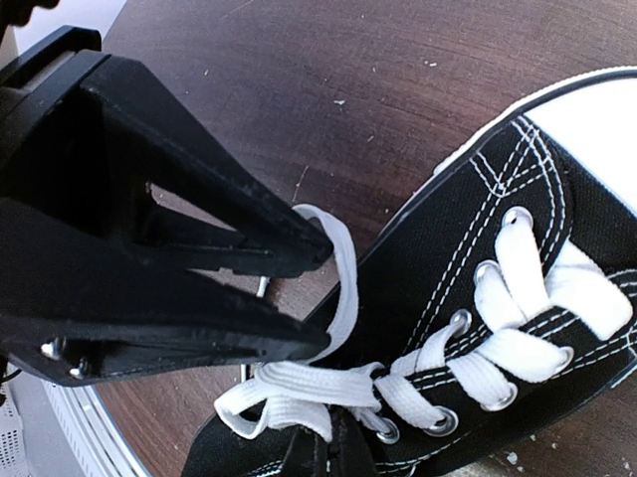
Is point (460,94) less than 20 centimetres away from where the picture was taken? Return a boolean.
true
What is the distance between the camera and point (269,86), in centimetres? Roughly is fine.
18
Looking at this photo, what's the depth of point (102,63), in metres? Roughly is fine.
0.06
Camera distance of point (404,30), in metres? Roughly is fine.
0.14
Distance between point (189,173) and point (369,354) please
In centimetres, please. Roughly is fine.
8
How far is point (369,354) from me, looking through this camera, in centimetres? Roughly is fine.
10
